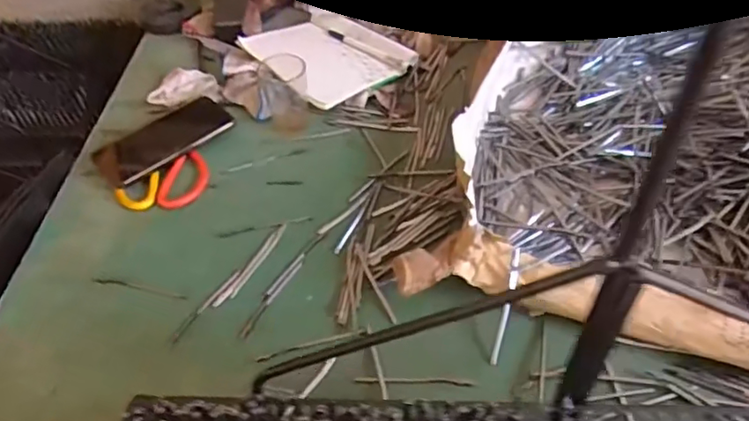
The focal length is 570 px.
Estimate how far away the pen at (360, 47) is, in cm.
81.3
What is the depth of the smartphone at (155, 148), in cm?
69.5
